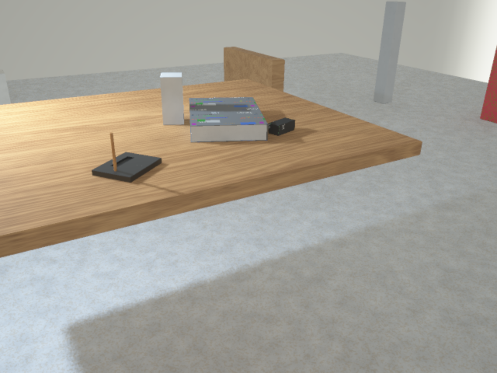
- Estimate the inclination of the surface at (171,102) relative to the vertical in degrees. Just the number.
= 0
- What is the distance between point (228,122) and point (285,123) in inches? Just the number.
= 5
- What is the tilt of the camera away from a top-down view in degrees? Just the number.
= 65
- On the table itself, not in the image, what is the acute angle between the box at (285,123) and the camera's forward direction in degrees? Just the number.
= 40
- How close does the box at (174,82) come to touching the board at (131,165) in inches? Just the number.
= 7
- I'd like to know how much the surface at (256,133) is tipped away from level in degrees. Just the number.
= 90
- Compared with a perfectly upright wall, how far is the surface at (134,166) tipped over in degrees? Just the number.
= 90
